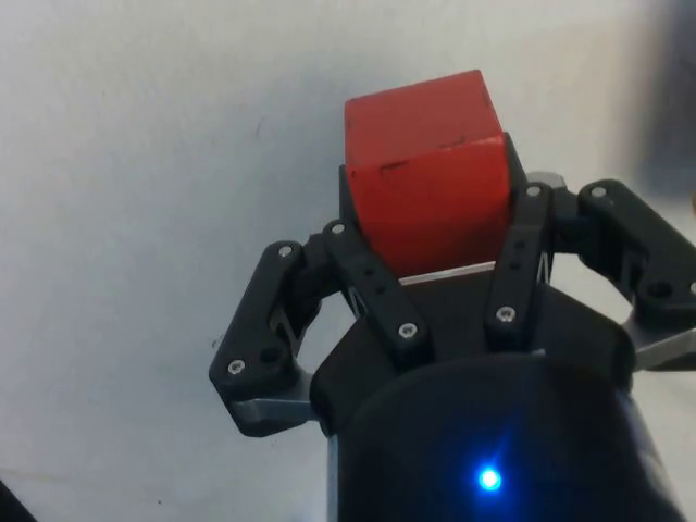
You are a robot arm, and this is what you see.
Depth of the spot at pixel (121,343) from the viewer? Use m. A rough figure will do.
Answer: Around 0.48 meters.
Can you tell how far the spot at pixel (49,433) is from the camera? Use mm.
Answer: Around 541 millimeters.
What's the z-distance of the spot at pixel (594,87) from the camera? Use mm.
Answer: Around 354 millimeters.
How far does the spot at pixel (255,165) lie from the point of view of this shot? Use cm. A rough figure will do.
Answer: Around 38 centimeters.
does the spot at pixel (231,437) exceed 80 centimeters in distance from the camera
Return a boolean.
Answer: False
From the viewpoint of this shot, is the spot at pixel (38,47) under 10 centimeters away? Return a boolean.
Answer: False
